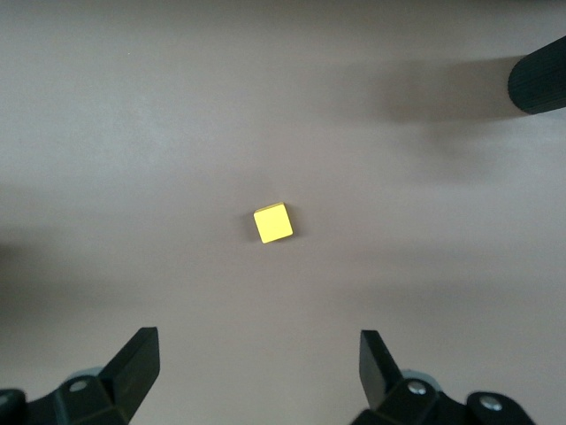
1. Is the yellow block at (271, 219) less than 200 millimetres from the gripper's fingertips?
No.
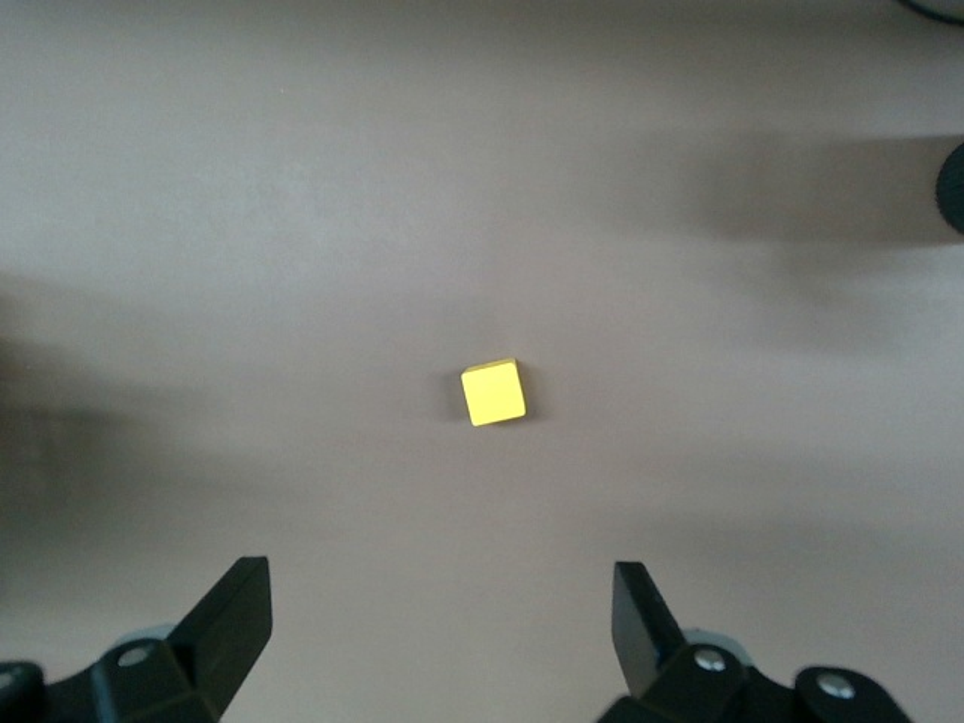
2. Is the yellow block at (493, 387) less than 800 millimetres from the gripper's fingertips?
Yes.
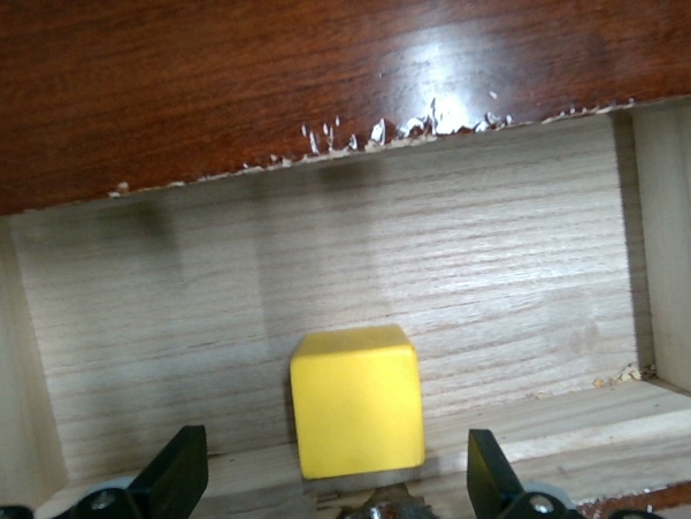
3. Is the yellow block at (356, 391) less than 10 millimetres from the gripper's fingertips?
No.
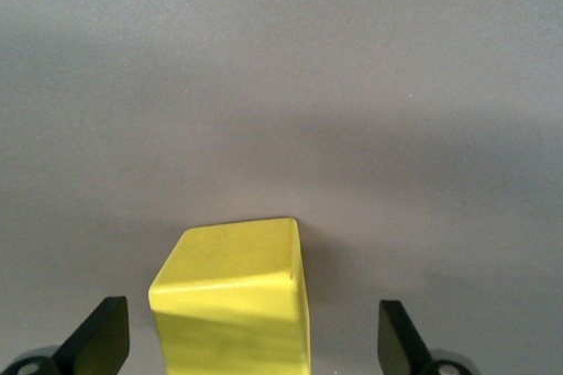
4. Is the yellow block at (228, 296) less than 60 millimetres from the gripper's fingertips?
Yes.
